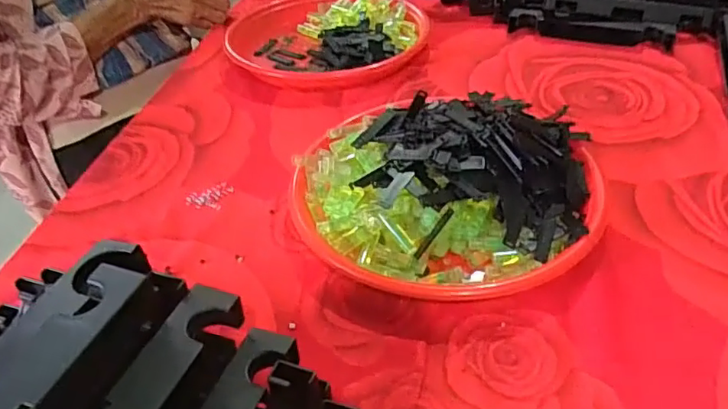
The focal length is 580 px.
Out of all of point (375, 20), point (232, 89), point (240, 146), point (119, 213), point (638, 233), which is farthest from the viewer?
point (375, 20)

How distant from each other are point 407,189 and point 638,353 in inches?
7.71

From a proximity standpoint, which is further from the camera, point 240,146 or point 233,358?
point 240,146

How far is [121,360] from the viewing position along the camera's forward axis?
0.293 metres

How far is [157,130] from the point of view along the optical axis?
610 millimetres

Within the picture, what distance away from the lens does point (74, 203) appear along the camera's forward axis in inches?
20.72

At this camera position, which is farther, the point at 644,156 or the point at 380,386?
the point at 644,156

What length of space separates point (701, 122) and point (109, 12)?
708 millimetres

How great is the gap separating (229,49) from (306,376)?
1.627ft

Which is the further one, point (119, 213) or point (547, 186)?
point (119, 213)

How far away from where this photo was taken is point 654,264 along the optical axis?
430mm

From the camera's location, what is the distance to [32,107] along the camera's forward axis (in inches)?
28.46

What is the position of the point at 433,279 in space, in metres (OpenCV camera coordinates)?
(0.051, 0.056, 0.428)

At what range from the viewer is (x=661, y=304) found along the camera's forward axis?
0.403 m

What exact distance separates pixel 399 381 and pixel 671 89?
44.1 centimetres

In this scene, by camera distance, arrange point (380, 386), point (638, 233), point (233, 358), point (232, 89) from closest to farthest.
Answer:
point (233, 358) < point (380, 386) < point (638, 233) < point (232, 89)

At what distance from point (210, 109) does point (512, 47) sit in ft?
1.197

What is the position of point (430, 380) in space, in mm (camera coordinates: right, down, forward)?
(43, 113, 371)

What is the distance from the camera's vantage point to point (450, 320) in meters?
0.405

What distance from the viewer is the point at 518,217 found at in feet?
1.450

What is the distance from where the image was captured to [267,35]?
2.470 ft

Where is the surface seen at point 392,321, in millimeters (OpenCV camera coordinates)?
(20, 83, 410)
